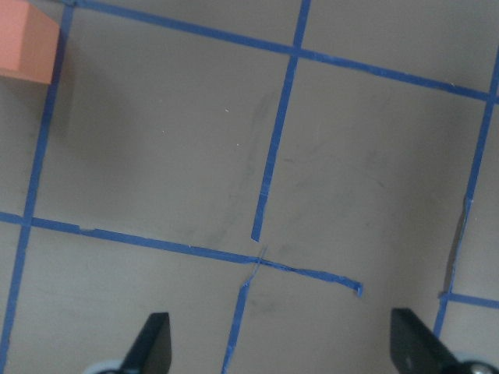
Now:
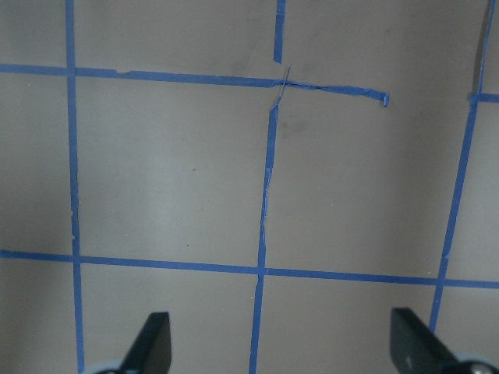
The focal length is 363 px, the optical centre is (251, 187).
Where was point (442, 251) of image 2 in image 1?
out of view
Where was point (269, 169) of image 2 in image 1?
[231, 347]
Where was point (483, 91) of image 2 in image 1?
[453, 291]
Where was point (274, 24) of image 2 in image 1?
[255, 203]
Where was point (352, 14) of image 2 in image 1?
[335, 204]
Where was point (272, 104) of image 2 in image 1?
[243, 281]
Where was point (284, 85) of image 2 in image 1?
[259, 263]
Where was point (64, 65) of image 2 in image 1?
[20, 214]
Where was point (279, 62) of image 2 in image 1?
[256, 240]
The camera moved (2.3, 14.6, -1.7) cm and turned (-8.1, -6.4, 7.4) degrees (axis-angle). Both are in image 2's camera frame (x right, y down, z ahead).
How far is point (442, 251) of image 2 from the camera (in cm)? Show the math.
In image 1: out of view, so can't triangulate
Depth by eye ≈ 47.5 cm
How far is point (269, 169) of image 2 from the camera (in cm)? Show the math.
In image 1: (231, 347)
Lens distortion: small
Corrected for the turn = (231, 347) rotated by (8.1, 6.4, -7.4) degrees = (288, 288)
Disparity in y = 288 - 169 = 119 px
Pixels from centre = 288 - 187 = 101 px
Depth = (focal length · move down - pixels from centre · move ahead) / disparity = (363 · 14.6 - 101 · (-1.7)) / 119 = (5299.8 - (-171.7)) / 119 = 5471.5 / 119 = 46.0 cm
